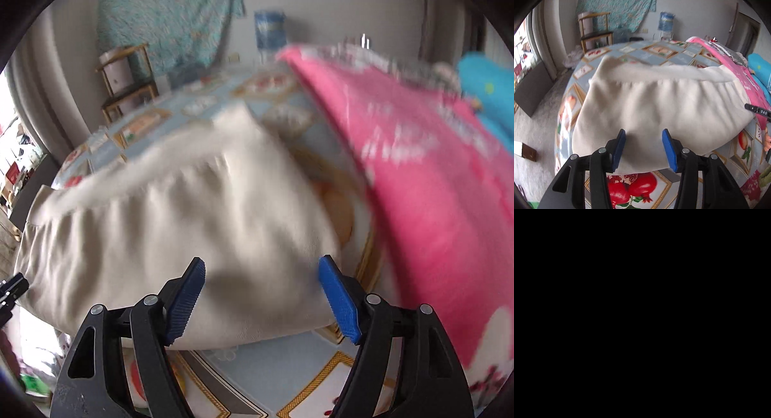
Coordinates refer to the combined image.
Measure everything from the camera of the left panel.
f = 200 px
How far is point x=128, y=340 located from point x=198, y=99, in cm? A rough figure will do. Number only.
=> 41
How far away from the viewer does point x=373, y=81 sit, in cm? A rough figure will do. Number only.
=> 31
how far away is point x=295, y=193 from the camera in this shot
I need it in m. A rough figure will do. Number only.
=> 0.12
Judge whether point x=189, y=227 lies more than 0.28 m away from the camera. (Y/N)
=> N
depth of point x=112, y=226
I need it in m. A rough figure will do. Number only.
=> 0.14
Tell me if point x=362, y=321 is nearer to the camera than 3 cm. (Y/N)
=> N
